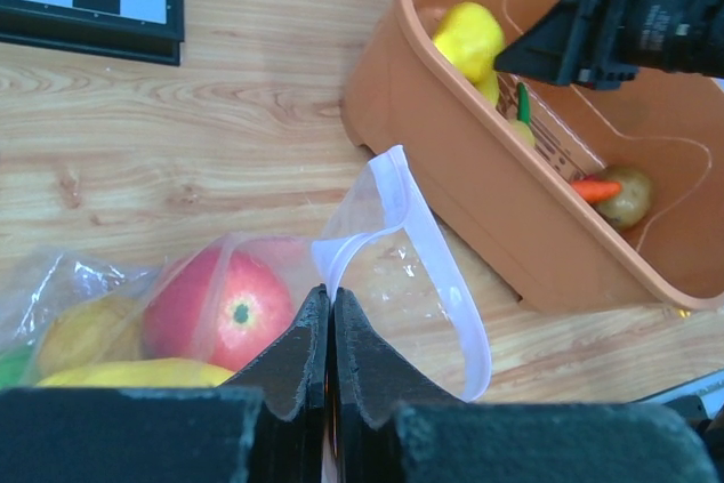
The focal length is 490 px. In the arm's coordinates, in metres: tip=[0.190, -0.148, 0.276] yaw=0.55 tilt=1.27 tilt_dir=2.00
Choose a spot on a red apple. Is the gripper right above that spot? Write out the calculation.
Red apple: pixel (235, 320)
Where the gripper would land: (205, 375)
Offset right in the image ≈ -0.009 m (as if seen from straight overhead; perspective puts the point's pixel right of the landing spot)
Offset up in the image ≈ 0.012 m
Image right, in the arm's axes = (cos(yaw), sin(yaw)) = (cos(0.55), sin(0.55)) = (0.853, 0.523)
Image up, in the arm's axes = (-sin(yaw), cos(yaw)) = (-0.523, 0.853)
Move = offset right × image right + offset up × image up = -0.009 × (0.853, 0.523) + 0.012 × (-0.523, 0.853) = (-0.014, 0.006) m
Goal = tip + move = (0.190, -0.148) + (-0.014, 0.006) = (0.176, -0.142) m
Distance to move = √((-0.014)² + 0.006²) = 0.015 m
Lined up (within 0.02 m)? 0.015 < 0.02, so yes
